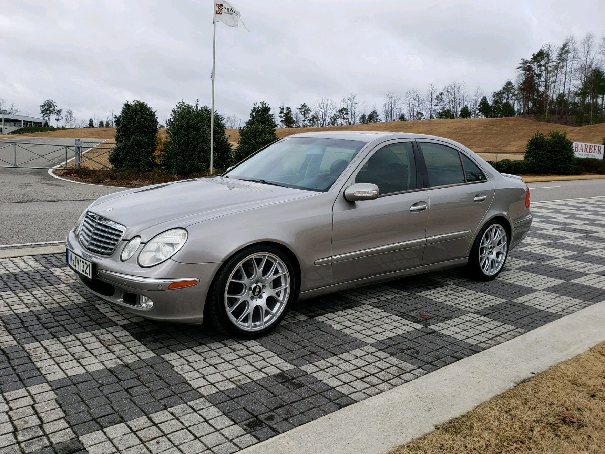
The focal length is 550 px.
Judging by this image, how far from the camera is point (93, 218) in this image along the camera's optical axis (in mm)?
4624

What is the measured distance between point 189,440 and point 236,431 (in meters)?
0.26

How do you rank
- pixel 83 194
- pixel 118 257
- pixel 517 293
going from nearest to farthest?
pixel 118 257, pixel 517 293, pixel 83 194

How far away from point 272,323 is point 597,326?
280 centimetres

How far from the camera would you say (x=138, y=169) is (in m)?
21.1

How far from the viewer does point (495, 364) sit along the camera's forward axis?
3.89m

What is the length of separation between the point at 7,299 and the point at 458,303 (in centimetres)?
427

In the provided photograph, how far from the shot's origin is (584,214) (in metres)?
12.9

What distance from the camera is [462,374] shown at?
147 inches

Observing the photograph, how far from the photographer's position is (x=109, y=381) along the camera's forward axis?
3.55 metres

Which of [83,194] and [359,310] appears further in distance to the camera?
[83,194]

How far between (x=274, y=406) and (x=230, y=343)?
1081 mm

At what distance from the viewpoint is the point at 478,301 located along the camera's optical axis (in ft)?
18.4

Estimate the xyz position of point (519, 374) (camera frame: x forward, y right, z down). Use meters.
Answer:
(3.72, 1.47, 1.00)

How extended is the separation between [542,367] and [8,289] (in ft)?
15.6

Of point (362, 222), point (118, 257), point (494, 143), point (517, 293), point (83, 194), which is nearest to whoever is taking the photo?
point (118, 257)

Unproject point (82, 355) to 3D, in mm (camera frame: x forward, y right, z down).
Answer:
(3945, -1565, 912)

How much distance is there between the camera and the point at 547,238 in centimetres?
953

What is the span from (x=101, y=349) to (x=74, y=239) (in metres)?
1.22

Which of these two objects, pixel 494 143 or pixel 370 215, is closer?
pixel 370 215

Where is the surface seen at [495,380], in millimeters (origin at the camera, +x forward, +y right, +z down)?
(3621, 1273, 1011)

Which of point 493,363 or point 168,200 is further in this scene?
point 168,200

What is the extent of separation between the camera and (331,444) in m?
2.84
